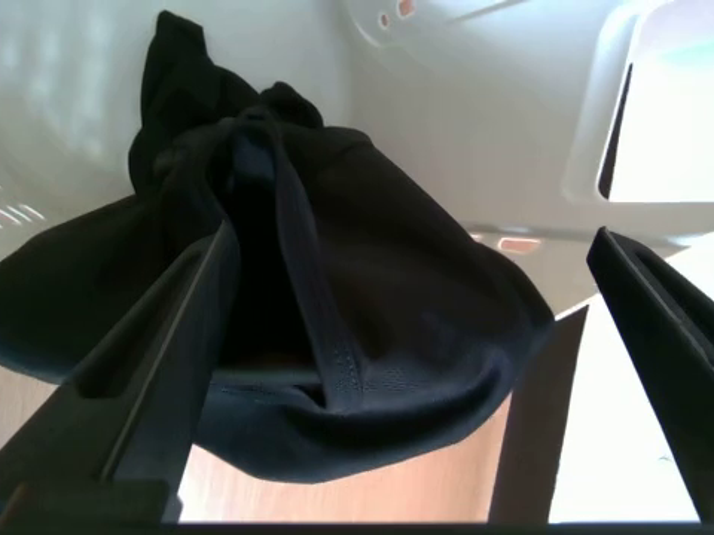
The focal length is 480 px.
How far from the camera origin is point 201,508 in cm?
49.5

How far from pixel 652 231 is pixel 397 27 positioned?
0.984 ft

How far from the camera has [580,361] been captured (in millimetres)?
580

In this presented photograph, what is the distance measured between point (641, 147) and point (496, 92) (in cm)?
32.6

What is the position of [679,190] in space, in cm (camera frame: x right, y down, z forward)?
(34.9, -8.3, 50.5)

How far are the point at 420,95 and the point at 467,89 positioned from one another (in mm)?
52

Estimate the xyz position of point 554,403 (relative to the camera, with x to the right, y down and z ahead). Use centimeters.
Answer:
(25.0, 17.2, 60.0)

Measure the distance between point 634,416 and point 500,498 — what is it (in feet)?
0.759

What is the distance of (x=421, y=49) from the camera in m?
0.399

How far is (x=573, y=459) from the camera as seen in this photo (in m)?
0.569

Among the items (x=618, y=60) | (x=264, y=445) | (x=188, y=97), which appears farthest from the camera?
(x=188, y=97)

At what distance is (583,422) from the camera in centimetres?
56.5

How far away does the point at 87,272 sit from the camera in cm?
16.5

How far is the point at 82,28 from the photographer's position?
1.274 ft

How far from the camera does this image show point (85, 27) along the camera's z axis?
390mm

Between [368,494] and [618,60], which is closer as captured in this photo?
[618,60]

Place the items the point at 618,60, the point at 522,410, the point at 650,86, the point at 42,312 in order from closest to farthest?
1. the point at 42,312
2. the point at 618,60
3. the point at 650,86
4. the point at 522,410

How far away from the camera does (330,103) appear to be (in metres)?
0.468

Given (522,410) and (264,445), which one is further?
(522,410)

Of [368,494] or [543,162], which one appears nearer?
[543,162]

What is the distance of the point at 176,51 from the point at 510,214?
30.4 cm

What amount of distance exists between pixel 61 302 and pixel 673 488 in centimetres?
55.9

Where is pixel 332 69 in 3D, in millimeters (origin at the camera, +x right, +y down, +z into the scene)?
(-23, -192, 471)
